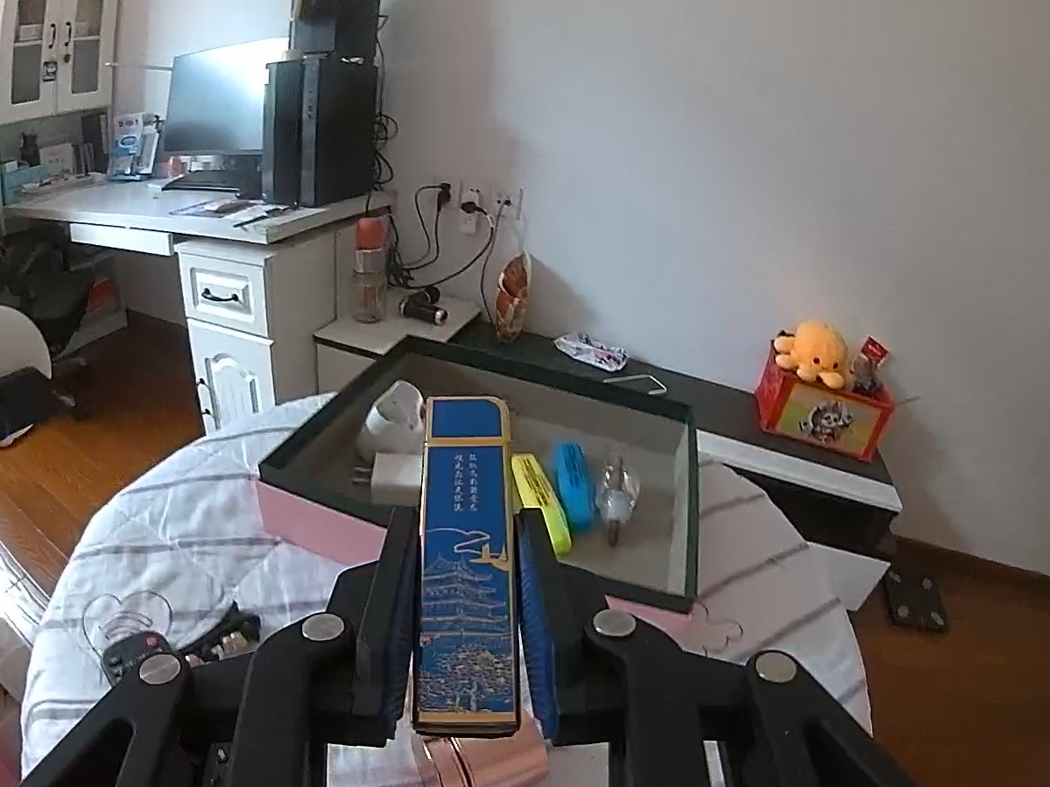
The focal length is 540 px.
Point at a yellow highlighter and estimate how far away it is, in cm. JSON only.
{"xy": [534, 491], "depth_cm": 38.7}
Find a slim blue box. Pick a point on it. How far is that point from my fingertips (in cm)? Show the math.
Where the fingertips would meet: pixel (467, 538), depth ≈ 12.9 cm
Slim blue box: pixel (466, 614), depth ≈ 9.1 cm
Ahead = object depth - fingertip depth = 9.1 - 12.9 = -3.8 cm
Right of the fingertips ≈ 0.0 cm
Down from the fingertips ≈ 0.4 cm
Total distance = √(ahead² + right² + down²) = √((-3.8)² + 0.0² + 0.4²) = 3.8 cm
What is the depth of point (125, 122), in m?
1.679
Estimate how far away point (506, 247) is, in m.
1.390
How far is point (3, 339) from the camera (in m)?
0.123
